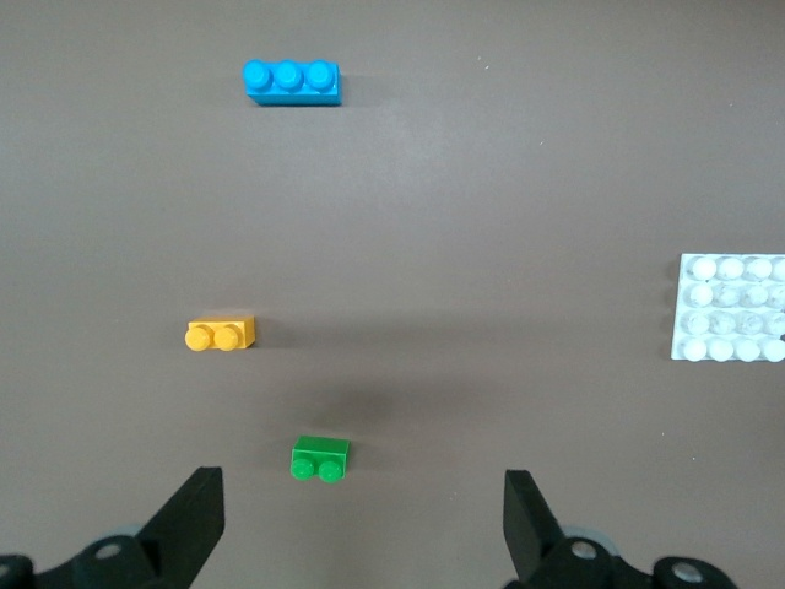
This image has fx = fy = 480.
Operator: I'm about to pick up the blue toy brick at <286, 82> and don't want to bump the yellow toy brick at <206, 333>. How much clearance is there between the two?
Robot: ~232 mm
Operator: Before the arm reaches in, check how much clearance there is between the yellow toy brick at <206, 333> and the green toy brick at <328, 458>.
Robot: ~130 mm
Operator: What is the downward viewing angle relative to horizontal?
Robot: ~82°
